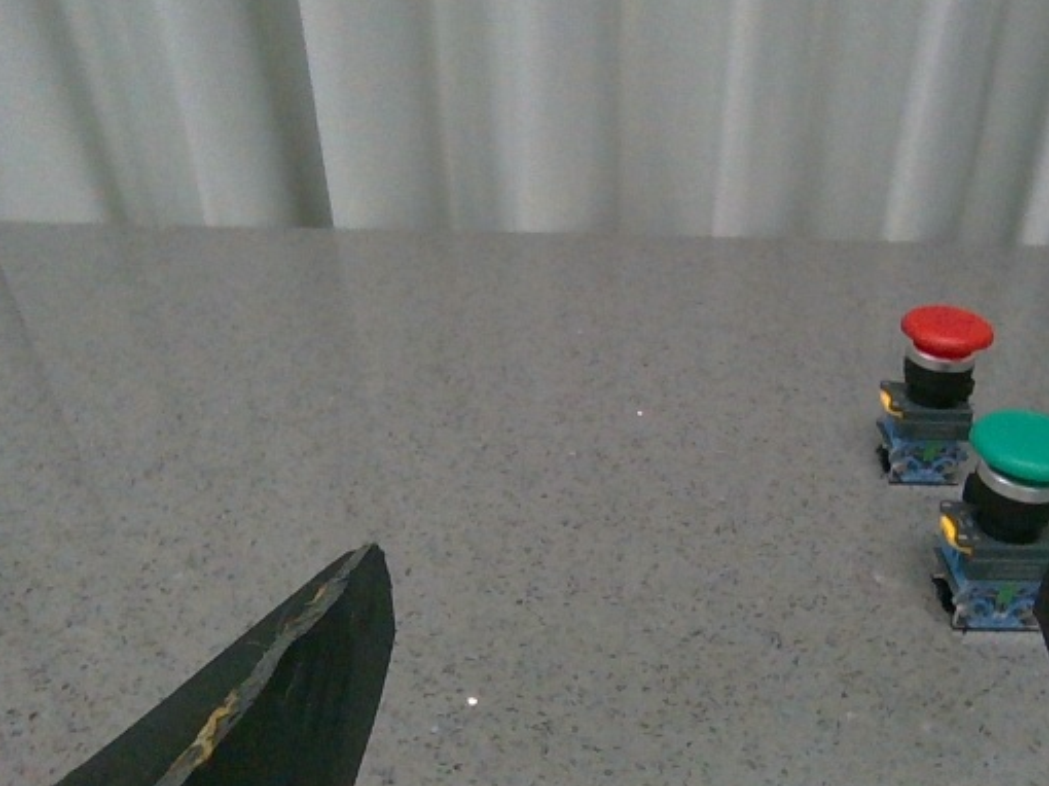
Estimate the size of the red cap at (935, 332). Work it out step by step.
Real size ≈ 3.6 cm
Edges: (903, 332), (992, 332)
Size in pixels = 992 - 903 = 89 px
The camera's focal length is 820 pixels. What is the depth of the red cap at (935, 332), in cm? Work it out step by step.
Distance from the camera = focal length * real size / size in pixels = 820 * 3.6 / 89 = 33.2 cm
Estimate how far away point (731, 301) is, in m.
0.564
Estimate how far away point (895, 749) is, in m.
0.252
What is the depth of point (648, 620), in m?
0.300
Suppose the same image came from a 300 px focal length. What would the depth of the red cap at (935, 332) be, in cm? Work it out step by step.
Distance from the camera = focal length * real size / size in pixels = 300 * 3.6 / 89 = 12.1 cm
